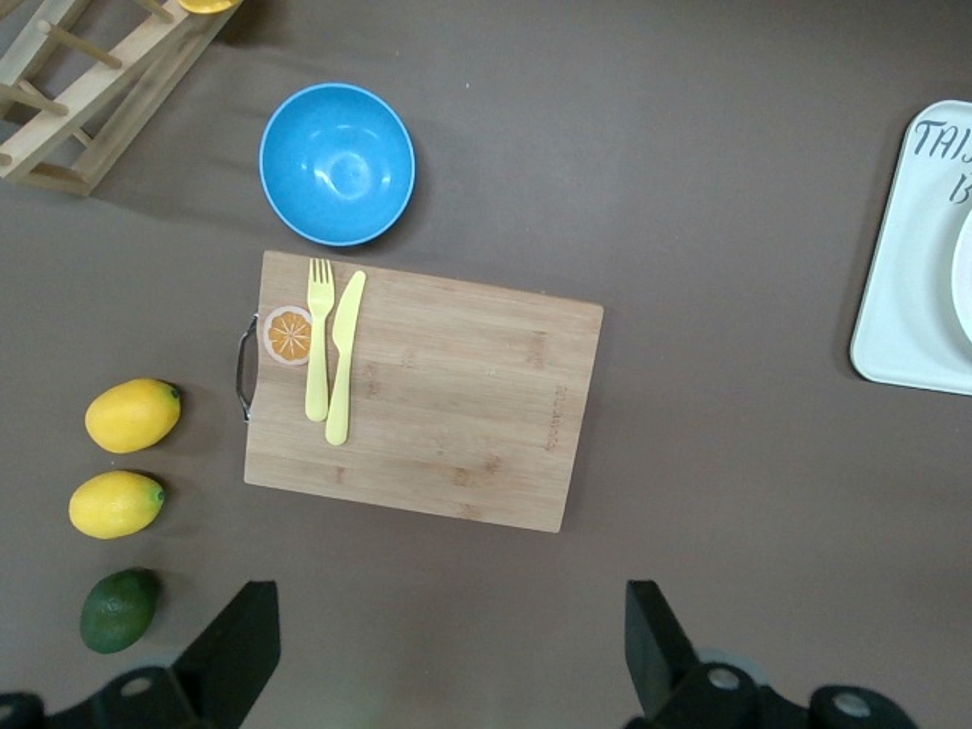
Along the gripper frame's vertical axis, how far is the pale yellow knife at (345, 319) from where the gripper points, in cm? up: 7.6 centimetres
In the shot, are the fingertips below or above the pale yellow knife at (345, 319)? below
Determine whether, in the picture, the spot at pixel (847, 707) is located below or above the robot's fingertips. below
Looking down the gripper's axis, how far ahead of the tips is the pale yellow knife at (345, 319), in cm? 41.0 centimetres
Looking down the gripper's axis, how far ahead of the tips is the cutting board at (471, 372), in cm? 41.9 centimetres
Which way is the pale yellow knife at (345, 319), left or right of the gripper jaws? left
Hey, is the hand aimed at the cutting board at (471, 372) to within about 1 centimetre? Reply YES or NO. NO
